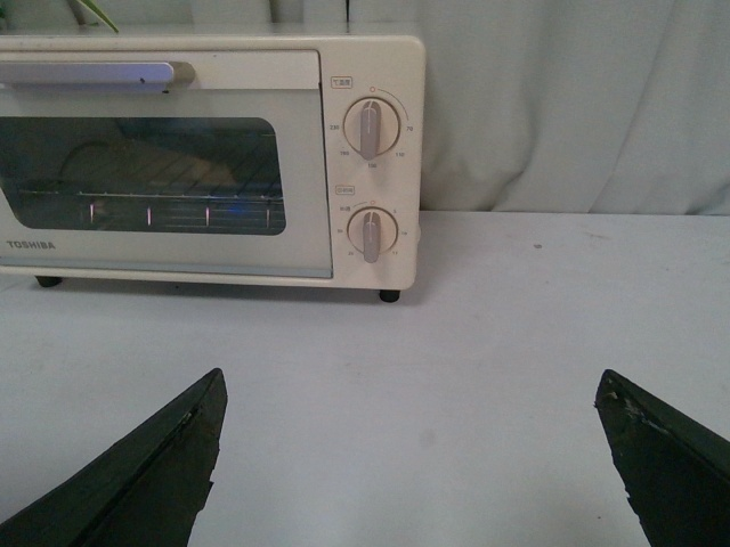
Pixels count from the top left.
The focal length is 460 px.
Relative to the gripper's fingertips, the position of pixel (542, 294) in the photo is higher.
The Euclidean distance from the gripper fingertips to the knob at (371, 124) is 21.5 cm.
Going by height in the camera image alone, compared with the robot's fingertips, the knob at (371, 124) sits higher.
